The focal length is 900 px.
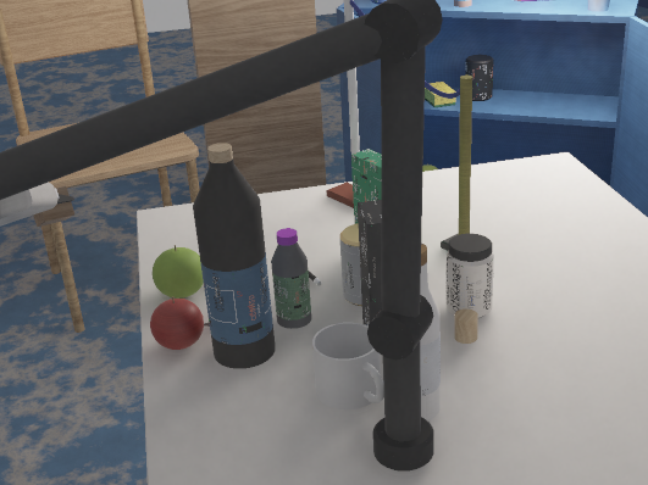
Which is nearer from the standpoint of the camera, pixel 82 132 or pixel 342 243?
pixel 82 132

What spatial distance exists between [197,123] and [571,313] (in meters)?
0.709

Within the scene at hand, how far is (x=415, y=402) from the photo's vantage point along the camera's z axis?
1.014 m

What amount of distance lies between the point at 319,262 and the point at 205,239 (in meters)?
0.370

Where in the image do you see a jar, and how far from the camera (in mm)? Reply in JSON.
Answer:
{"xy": [470, 274], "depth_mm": 1274}

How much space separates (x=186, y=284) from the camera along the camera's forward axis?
138.3 cm

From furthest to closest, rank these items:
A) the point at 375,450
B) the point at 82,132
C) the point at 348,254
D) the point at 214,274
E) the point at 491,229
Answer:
the point at 491,229 > the point at 348,254 > the point at 214,274 > the point at 375,450 > the point at 82,132

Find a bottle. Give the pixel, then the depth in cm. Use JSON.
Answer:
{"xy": [233, 263], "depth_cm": 116.6}

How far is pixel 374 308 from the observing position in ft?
4.005

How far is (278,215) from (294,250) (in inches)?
15.69

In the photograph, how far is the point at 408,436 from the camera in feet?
3.382

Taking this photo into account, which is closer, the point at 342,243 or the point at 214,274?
the point at 214,274

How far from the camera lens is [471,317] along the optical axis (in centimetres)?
125.2

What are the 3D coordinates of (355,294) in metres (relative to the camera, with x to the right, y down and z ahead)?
(0.048, 0.079, 1.357)

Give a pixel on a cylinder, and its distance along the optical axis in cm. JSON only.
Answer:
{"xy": [465, 325], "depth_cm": 124.8}

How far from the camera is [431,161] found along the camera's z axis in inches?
104.86

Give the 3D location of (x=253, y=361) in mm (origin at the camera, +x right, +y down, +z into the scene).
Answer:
(-98, 164, 1240)

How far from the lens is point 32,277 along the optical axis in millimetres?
2817

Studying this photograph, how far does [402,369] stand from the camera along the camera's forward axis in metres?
0.987

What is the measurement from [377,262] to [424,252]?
0.550 feet
